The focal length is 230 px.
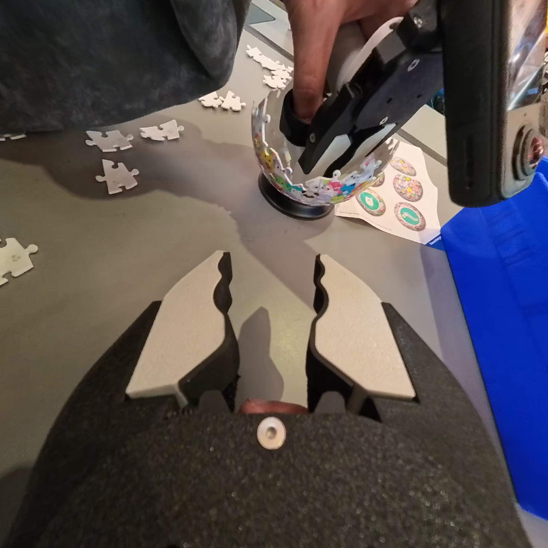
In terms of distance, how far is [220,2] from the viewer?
13.3 centimetres

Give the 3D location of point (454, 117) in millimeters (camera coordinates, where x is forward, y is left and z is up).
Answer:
(112, -88, 76)

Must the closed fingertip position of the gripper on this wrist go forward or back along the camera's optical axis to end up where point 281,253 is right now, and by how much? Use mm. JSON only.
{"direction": "forward", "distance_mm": 75}

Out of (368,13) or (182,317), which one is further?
(368,13)

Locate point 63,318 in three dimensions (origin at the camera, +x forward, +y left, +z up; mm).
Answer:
(150, 138, -29)

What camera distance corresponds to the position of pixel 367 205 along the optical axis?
27.7 cm

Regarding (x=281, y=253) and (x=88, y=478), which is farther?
(x=281, y=253)

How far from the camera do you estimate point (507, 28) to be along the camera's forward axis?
0.090 metres

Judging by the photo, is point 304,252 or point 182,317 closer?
point 182,317

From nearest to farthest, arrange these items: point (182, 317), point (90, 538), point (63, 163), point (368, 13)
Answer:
point (90, 538)
point (182, 317)
point (368, 13)
point (63, 163)

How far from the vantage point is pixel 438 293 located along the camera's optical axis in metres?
0.245

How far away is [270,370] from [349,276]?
0.331 ft

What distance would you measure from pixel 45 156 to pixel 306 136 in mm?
225

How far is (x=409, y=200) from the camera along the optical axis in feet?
1.007

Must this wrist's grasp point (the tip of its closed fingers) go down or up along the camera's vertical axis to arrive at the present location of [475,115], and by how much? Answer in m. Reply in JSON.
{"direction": "up", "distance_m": 0.062}

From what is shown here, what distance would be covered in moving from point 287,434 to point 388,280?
0.724ft

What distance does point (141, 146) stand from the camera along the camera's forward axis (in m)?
0.233

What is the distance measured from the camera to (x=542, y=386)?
0.547 feet

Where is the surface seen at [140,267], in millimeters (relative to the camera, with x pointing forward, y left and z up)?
(178, 104, 5)

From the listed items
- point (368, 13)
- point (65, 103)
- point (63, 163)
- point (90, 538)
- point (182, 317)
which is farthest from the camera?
point (63, 163)

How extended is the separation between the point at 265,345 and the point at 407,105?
0.195m

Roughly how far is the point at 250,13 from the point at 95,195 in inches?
20.85

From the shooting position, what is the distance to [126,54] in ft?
0.501

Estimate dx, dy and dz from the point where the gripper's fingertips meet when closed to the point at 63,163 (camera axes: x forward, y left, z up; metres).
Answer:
(0.058, 0.184, 0.087)

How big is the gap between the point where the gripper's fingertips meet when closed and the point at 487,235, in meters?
0.231

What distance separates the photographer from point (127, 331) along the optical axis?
0.077 m

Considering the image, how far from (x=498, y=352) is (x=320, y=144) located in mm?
231
